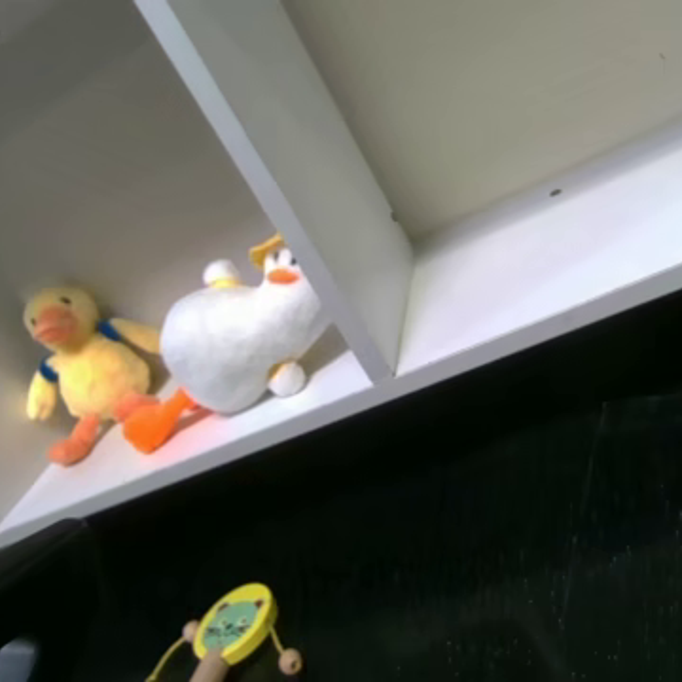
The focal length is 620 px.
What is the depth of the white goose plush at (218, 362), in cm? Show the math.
True size ≈ 7.5 cm
Edges: (190, 295), (239, 410)
Apparent size = √((239 - 190)² + (410 - 295)²) = 125 px
Distance from the camera = focal length × true size / apparent size = 620 × 7.5 / 125 = 37.2 cm
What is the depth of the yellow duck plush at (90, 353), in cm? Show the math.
True size ≈ 11.8 cm
Edges: (90, 298), (90, 448)
Apparent size = 448 - 298 = 150 px
Distance from the camera = focal length × true size / apparent size = 620 × 11.8 / 150 = 48.8 cm
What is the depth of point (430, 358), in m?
0.32
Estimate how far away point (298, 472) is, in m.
0.47
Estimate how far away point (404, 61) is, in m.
0.43
